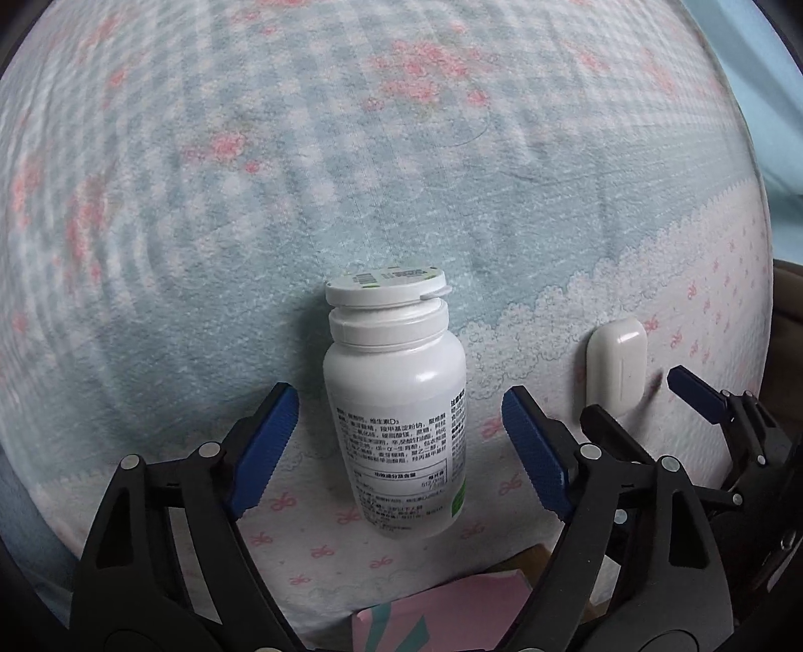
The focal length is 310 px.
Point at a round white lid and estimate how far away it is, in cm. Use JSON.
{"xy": [391, 286], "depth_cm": 8.8}
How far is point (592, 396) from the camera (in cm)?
14.5
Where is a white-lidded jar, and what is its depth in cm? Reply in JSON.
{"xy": [394, 365], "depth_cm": 8.6}
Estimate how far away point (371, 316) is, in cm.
8.8
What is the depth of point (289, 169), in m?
0.11
